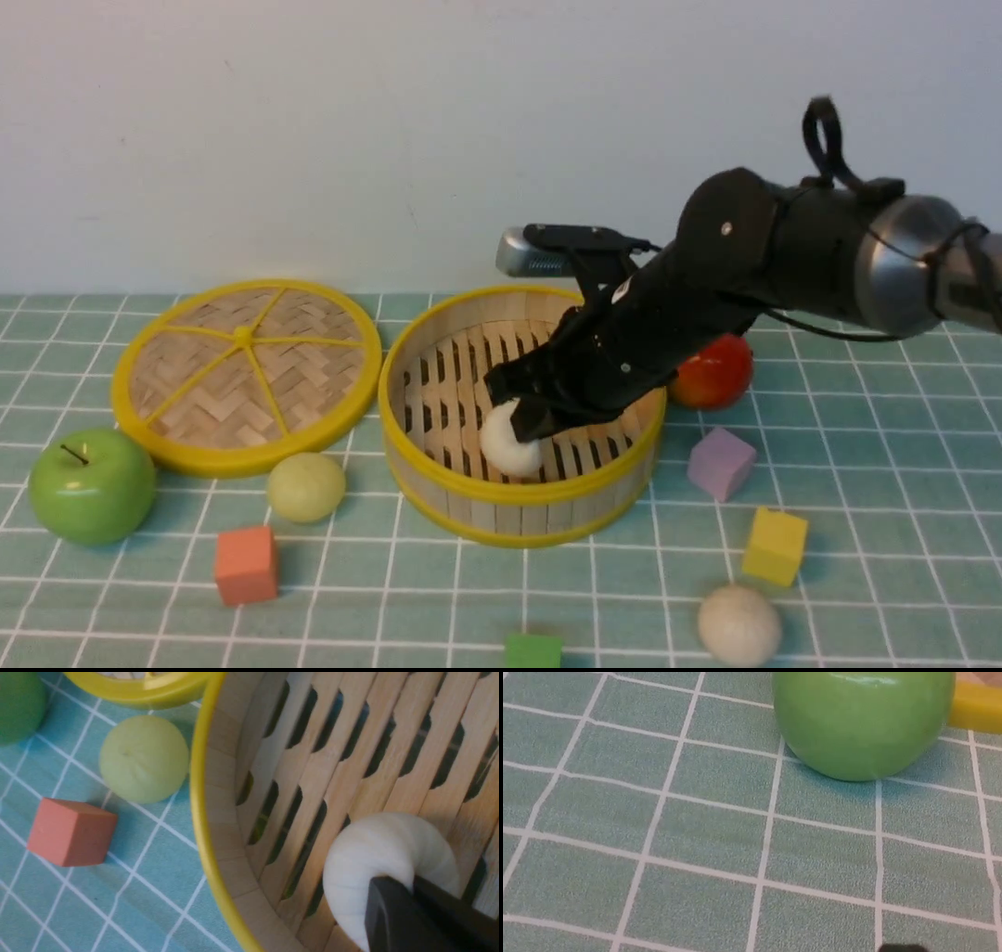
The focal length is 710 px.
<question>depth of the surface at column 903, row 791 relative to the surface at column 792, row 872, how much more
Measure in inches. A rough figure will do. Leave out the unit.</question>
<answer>2</answer>
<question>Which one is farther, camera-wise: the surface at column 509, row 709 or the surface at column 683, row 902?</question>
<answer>surface at column 509, row 709</answer>
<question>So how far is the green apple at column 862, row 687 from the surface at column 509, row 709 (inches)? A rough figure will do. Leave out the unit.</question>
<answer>7</answer>
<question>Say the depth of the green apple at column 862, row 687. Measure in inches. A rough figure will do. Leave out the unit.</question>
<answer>12</answer>
